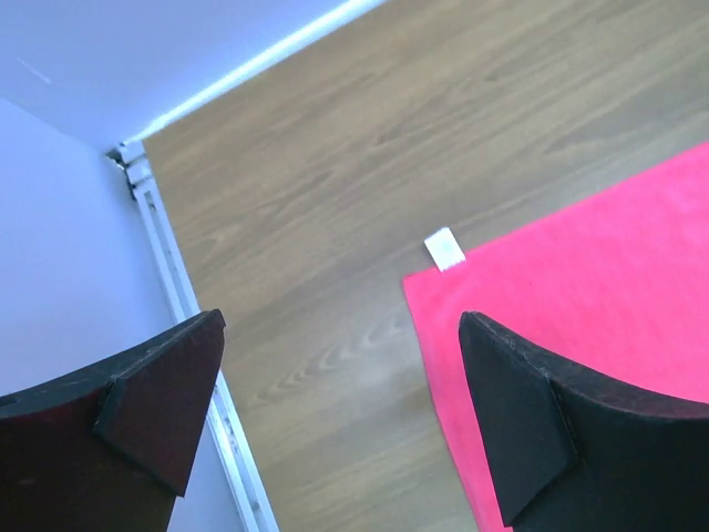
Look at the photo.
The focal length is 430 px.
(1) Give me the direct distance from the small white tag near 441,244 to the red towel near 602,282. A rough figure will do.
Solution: Approximately 137mm.
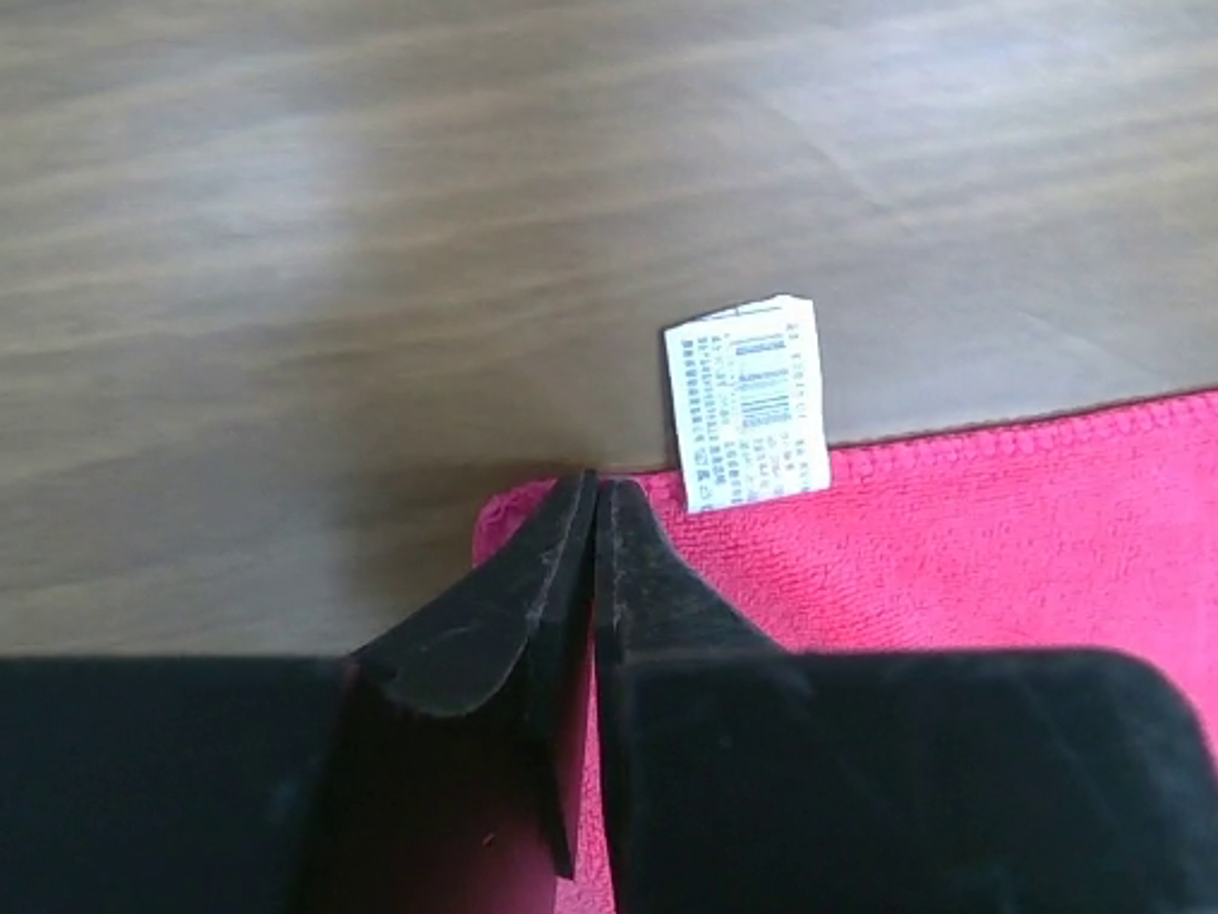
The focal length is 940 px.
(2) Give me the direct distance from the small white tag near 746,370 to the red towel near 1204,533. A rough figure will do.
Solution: Approximately 102mm.
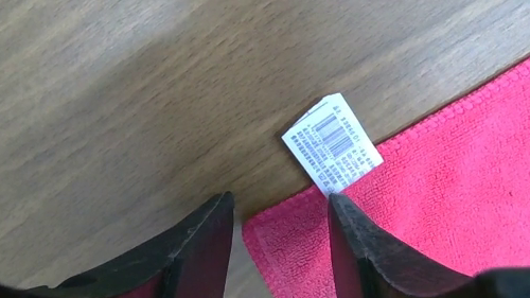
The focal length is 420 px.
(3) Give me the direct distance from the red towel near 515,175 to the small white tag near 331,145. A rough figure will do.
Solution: Approximately 79mm.
